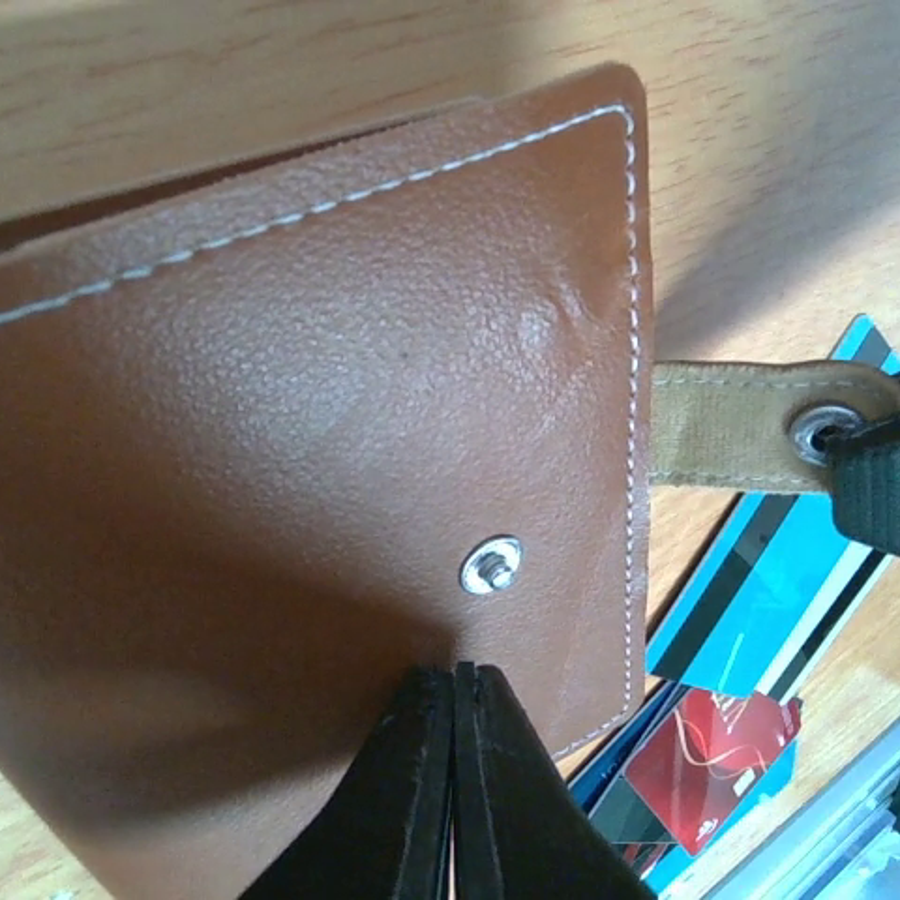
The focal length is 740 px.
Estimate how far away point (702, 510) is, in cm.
14.3
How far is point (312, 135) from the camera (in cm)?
7.1
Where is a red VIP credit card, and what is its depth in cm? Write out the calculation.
Pixel: (702, 760)
Edge pixels: (656, 815), (757, 694)
Apparent size = √((757 - 656)² + (815 - 694)²) = 158 px
True size ≈ 4.2 cm
Depth = focal length · true size / apparent size = 740 · 4.2 / 158 = 19.7 cm
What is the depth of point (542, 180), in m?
0.07
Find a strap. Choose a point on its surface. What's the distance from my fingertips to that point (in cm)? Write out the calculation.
Where the fingertips would meet: at (452, 704), depth ≈ 9.5 cm
Strap: at (722, 413), depth ≈ 10.1 cm
Forward = object depth - fingertip depth = 10.1 - 9.5 = 0.6 cm
Right of the fingertips ≈ 3.7 cm
Down from the fingertips ≈ -3.8 cm
Straight-line distance = √(forward² + right² + down²) = √(0.6² + 3.7² + (-3.8)²) = 5.3 cm
